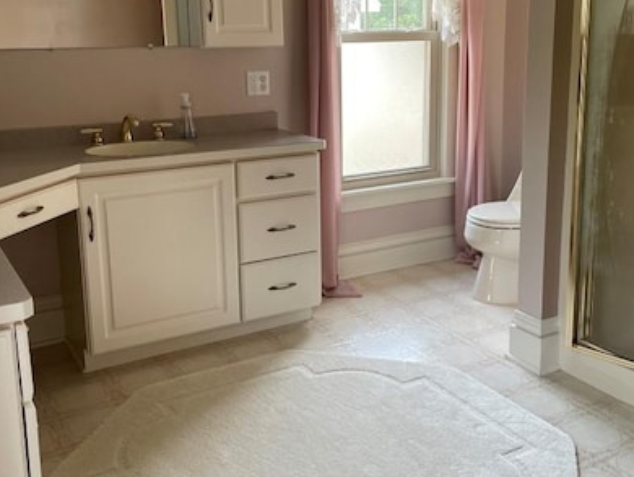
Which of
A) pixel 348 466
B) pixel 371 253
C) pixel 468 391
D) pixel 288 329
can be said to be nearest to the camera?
pixel 348 466

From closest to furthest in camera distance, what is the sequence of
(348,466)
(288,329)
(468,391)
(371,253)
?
(348,466), (468,391), (288,329), (371,253)

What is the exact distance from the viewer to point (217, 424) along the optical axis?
8.50 ft

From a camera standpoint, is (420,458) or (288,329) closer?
(420,458)

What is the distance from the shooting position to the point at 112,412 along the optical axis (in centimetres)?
268

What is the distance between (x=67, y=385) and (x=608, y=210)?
2.05 meters

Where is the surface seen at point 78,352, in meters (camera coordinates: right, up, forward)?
(-0.91, -0.43, 3.05)

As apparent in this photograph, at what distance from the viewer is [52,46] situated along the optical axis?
3.07 meters

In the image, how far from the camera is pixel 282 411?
266 centimetres

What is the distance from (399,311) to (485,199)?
3.29ft

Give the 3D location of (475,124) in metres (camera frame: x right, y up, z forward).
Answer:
(0.84, 0.60, 4.04)

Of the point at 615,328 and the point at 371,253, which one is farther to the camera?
the point at 371,253

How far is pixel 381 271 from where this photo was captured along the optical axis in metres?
4.13

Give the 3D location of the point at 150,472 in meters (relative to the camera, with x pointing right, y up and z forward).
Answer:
(-0.48, -0.68, 2.33)

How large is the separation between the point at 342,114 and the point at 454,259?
1.07 m

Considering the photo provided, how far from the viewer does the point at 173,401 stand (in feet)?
9.01

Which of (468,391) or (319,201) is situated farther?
(319,201)

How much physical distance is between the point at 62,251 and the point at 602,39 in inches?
86.1

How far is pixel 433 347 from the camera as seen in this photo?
3.15m

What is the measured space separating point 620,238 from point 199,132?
180 centimetres

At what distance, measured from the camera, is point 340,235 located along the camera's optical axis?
3.98 meters

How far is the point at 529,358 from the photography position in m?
2.92

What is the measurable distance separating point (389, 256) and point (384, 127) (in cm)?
68
